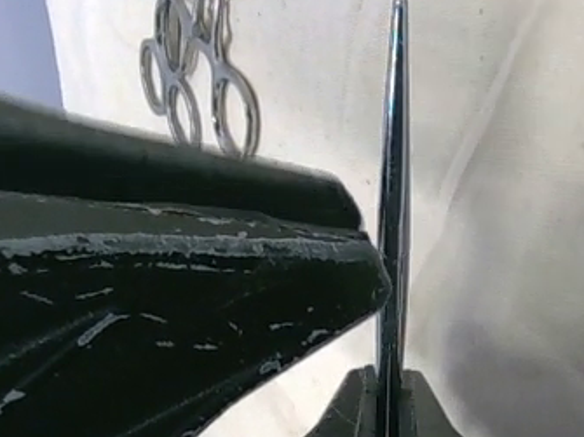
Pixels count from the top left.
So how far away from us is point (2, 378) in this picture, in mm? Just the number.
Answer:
79
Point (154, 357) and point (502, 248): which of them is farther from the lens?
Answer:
point (502, 248)
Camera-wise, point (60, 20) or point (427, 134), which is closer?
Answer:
point (427, 134)
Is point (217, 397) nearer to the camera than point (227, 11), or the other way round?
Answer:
point (217, 397)
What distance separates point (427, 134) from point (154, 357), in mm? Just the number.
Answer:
72
